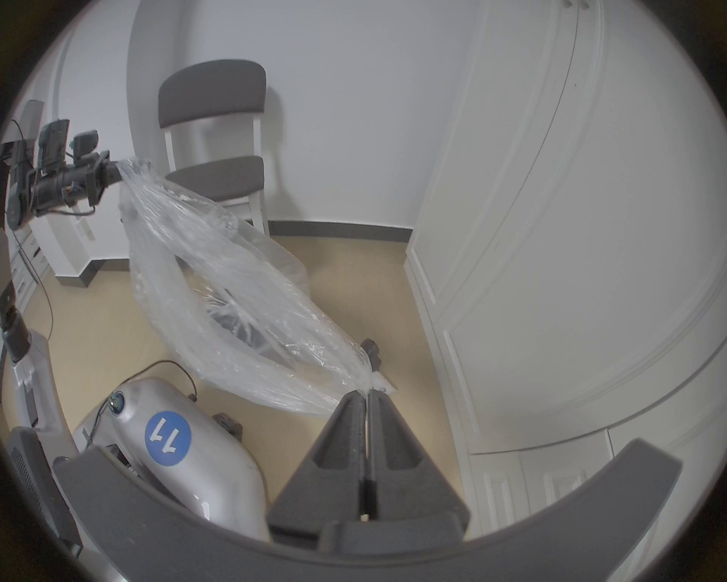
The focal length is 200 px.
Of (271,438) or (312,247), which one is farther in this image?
(312,247)

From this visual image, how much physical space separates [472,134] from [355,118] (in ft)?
1.54

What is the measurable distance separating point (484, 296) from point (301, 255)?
30.14 inches

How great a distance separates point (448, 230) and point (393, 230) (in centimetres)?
51.8

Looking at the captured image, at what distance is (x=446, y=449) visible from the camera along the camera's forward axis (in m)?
0.45

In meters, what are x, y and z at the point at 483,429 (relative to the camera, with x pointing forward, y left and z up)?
(0.355, -0.277, -0.319)

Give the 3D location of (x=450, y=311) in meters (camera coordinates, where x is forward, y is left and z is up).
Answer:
(0.539, -0.248, -0.057)

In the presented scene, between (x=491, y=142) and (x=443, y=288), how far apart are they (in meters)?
0.41

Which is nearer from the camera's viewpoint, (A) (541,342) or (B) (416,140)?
(A) (541,342)

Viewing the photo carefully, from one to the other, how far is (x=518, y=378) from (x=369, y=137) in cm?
91.8

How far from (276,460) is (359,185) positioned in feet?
3.42

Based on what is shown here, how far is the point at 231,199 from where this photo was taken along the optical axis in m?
0.37

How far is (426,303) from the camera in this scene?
2.228 ft

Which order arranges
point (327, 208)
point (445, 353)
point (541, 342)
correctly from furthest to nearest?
point (327, 208)
point (445, 353)
point (541, 342)

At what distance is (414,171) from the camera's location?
0.80m

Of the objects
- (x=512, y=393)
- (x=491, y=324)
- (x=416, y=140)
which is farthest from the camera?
(x=416, y=140)

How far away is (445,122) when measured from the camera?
2.052 feet

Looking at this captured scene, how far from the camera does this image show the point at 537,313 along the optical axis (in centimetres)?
26.7

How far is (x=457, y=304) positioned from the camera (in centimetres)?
50.6

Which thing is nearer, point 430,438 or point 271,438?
point 271,438

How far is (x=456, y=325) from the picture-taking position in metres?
0.51

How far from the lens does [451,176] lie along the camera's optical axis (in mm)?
509

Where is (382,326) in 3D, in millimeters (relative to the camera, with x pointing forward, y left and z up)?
(708, -67, -127)
